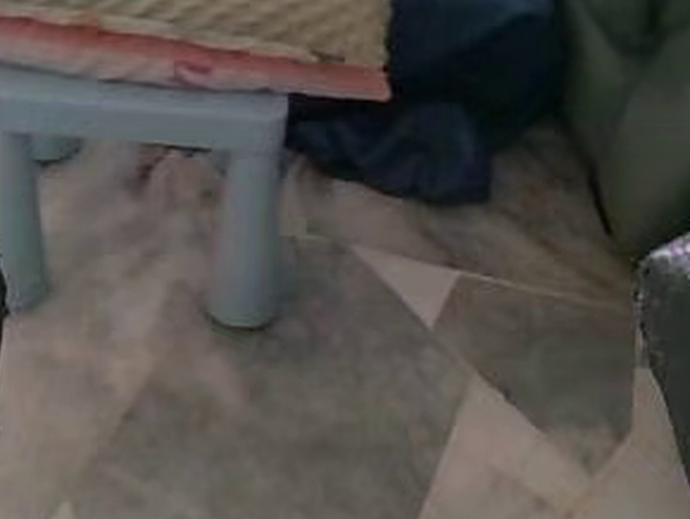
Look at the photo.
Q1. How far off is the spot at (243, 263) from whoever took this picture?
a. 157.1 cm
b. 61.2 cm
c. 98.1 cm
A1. c

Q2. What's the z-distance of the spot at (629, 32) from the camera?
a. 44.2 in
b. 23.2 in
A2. a

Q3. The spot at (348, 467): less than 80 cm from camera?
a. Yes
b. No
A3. b

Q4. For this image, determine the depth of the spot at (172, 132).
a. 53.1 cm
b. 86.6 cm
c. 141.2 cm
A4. b

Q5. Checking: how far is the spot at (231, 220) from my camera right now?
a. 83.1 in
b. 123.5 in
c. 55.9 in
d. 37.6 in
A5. d

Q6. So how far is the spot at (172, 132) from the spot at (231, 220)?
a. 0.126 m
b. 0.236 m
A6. a

